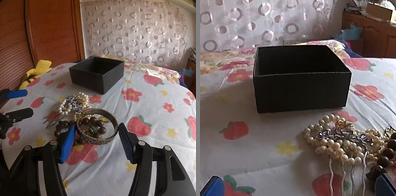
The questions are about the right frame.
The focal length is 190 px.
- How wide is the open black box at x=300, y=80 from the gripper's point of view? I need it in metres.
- About 0.125 m.
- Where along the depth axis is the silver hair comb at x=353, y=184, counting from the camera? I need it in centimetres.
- About 17.0 cm.
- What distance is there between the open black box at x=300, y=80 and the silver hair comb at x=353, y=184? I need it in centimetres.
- About 13.7 cm.
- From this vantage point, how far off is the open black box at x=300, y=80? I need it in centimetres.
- About 23.0 cm.
